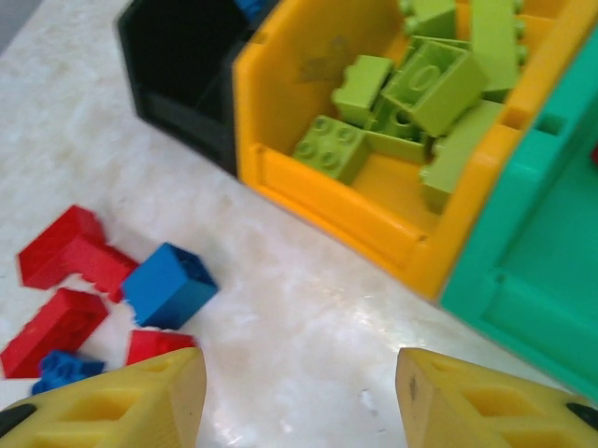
In terms of width, is the blue brick @ (168, 285) larger than 10 cm?
A: No B: Yes
A
quick one: does the blue brick @ (168, 285) move right or left to get to the red brick @ (65, 247)?
A: left B: right
A
